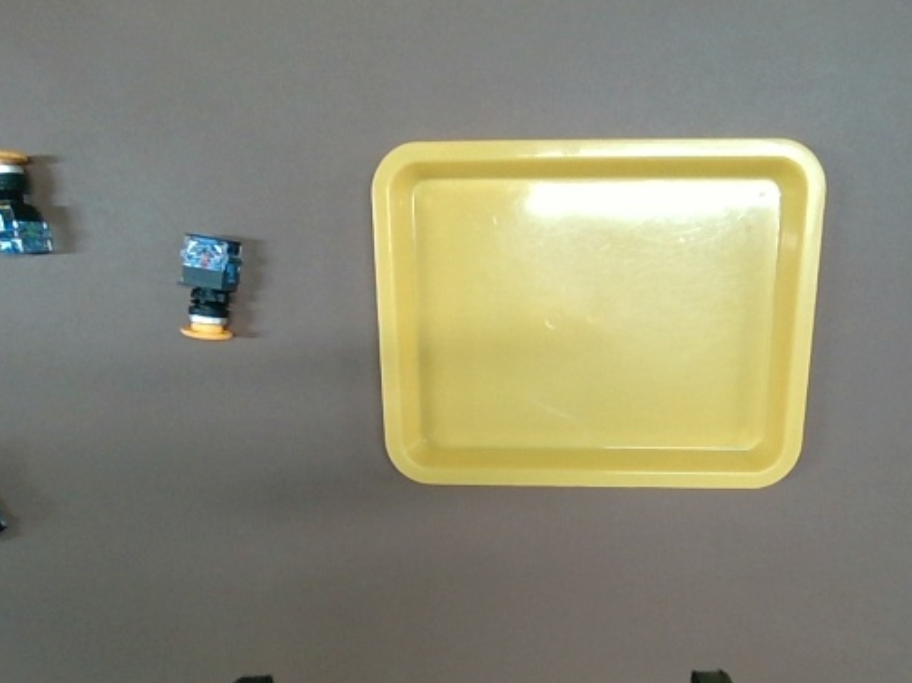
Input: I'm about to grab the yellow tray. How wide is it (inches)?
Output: 13.1 inches
